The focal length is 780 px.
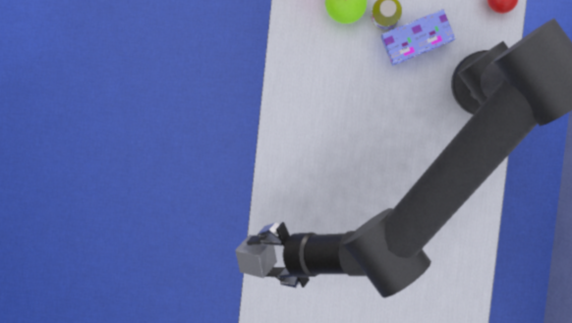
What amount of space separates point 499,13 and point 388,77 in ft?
0.826

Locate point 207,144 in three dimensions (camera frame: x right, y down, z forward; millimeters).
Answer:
(-222, -48, 2232)

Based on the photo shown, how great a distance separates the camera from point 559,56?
1.010 m

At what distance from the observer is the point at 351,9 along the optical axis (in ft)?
4.943

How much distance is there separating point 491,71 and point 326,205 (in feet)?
1.587

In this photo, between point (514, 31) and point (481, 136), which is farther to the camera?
point (514, 31)

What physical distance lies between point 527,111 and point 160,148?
1373 mm

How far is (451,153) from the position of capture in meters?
1.140

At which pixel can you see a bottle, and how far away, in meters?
[386,13], 1.442 meters

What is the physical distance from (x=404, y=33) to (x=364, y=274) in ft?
1.612

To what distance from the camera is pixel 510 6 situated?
1.504 m

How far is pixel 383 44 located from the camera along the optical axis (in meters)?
1.573

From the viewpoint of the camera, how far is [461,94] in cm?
153.7

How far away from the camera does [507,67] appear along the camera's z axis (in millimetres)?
1038

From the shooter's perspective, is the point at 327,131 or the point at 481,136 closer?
the point at 481,136

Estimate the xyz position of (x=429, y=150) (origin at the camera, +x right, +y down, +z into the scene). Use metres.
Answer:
(0.291, -0.022, 1.584)

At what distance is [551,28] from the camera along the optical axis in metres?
1.015

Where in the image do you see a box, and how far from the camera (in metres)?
(418, 37), 1.502 metres
